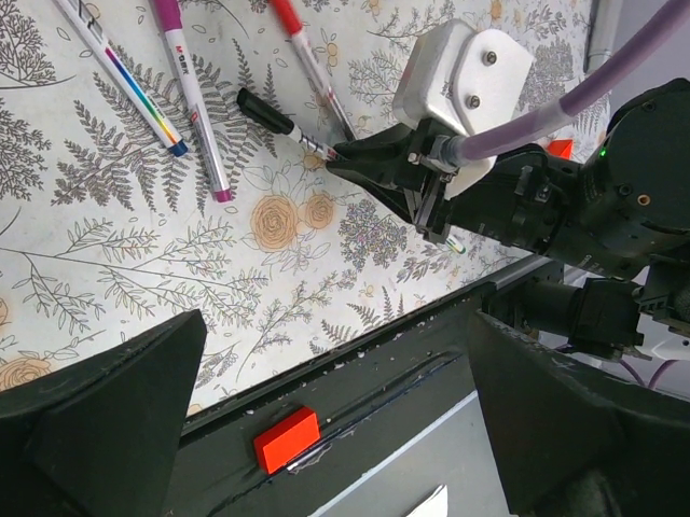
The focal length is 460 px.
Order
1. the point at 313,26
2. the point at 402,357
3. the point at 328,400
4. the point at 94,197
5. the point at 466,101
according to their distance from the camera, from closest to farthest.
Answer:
the point at 466,101 < the point at 94,197 < the point at 313,26 < the point at 328,400 < the point at 402,357

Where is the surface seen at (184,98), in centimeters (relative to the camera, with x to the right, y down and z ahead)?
(-9.5, -9.4, 27.2)

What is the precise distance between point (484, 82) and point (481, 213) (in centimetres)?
8.8

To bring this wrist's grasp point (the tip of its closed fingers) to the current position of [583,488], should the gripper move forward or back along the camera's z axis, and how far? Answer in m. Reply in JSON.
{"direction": "back", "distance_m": 0.073}

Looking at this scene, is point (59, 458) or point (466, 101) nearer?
point (59, 458)

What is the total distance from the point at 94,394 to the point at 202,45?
0.816ft

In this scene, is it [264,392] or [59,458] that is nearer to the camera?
[59,458]

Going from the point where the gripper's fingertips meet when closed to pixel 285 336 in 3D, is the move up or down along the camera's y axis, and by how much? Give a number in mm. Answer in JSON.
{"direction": "down", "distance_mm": 39}

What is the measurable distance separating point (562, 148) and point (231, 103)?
0.452 metres

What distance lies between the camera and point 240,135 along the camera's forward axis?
0.985 feet

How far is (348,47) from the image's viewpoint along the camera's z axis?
0.352 m

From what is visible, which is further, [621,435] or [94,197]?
[94,197]

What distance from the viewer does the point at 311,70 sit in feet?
1.081

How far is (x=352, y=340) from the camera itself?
0.401 metres

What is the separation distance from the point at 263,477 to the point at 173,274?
0.176 metres

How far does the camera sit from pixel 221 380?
316 millimetres

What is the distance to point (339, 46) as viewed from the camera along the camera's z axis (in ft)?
1.133

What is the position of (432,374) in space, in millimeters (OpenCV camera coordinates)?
(91, 120, 481)

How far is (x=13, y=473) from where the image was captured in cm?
6.2

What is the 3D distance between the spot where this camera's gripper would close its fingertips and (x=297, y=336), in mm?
213

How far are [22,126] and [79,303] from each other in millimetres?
93

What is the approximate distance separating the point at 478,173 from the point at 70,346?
0.756 feet

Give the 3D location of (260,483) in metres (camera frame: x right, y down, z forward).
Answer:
(-0.064, 0.170, 0.346)

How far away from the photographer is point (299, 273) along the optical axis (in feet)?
1.146

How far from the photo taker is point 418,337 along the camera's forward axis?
1.513 feet

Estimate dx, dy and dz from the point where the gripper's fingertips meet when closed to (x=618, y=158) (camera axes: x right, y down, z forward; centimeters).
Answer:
(11.4, -6.0, 3.7)

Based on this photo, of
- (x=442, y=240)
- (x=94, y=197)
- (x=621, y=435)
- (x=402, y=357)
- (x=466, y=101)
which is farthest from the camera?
(x=402, y=357)
